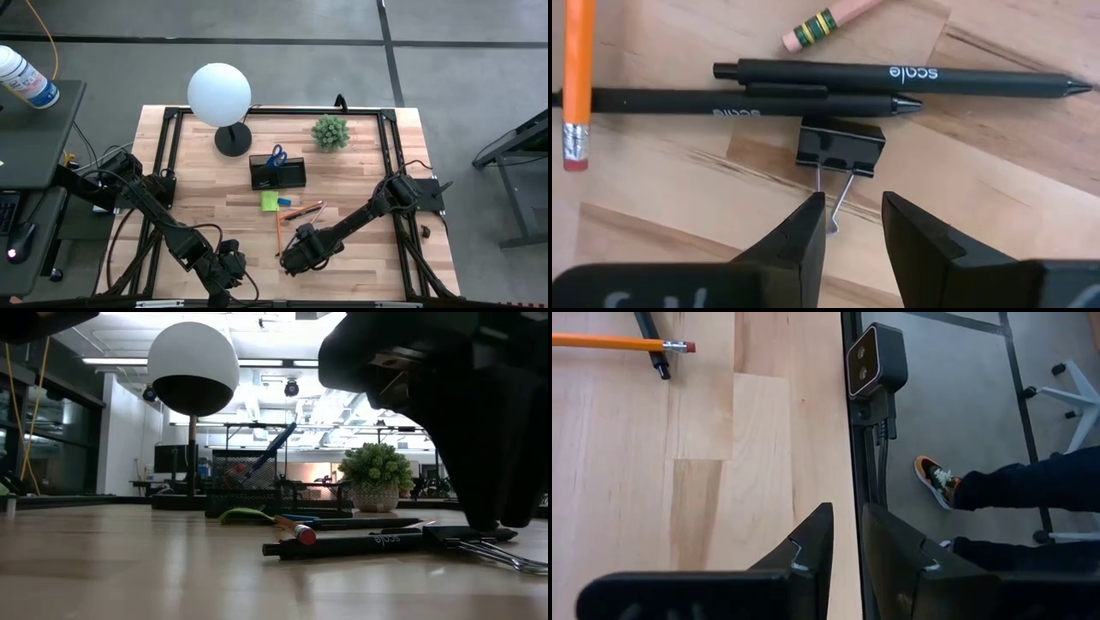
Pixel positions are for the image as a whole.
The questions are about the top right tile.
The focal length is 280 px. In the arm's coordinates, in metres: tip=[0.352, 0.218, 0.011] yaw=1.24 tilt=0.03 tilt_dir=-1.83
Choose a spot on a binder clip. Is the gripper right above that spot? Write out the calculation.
Binder clip: pixel (840, 143)
Spot straight below the gripper: (855, 182)
Error right in the picture ≈ -0.007 m
Error up in the picture ≈ 0.022 m
Picture right, in the arm's axes = (cos(yaw), sin(yaw)) = (cos(1.24), sin(1.24)) = (0.325, 0.946)
Picture up, in the arm's axes = (-sin(yaw), cos(yaw)) = (-0.946, 0.325)
Move = error right × picture right + error up × picture up = -0.007 × (0.325, 0.946) + 0.022 × (-0.946, 0.325) = (-0.023, 0.001) m
Target = tip + move = (0.352, 0.218) + (-0.023, 0.001) = (0.329, 0.219) m
Distance to move = √((-0.023)² + 0.001²) = 0.023 m
Lined up (within 0.02 m)? 0.023 ≥ 0.02, so no
